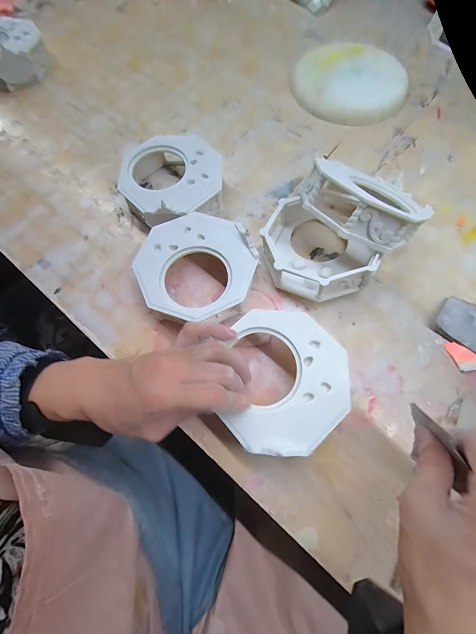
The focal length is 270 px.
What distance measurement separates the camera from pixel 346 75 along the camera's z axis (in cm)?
38.0

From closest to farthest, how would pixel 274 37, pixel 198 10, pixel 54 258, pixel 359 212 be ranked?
1. pixel 359 212
2. pixel 54 258
3. pixel 274 37
4. pixel 198 10

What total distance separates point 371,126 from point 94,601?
557 millimetres

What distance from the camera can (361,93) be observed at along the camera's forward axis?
378mm

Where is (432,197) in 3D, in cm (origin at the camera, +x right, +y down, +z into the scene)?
(24.3, -15.0, 33.7)

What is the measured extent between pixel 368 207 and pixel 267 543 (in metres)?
0.35

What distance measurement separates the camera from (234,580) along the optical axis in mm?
275

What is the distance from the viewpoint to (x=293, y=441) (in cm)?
21.2

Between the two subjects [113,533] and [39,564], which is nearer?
[39,564]

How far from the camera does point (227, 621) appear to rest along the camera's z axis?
0.26 meters

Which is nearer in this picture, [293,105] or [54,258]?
[54,258]

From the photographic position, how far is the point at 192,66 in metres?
0.44

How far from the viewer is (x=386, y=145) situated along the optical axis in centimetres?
36.7

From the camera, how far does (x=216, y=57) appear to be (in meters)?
0.45

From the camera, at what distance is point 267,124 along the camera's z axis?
376 mm

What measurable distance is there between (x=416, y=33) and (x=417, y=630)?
73.6 cm

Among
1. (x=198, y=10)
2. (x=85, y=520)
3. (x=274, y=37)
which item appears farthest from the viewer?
(x=198, y=10)

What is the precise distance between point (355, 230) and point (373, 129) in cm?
25.1

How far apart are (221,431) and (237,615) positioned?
0.597ft

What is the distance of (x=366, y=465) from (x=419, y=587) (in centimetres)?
9.7

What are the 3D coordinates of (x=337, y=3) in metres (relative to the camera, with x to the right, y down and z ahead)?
(0.181, -0.572, 0.492)

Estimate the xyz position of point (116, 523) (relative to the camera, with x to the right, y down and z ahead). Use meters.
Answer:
(-0.085, 0.144, 0.187)

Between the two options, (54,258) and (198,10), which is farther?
(198,10)
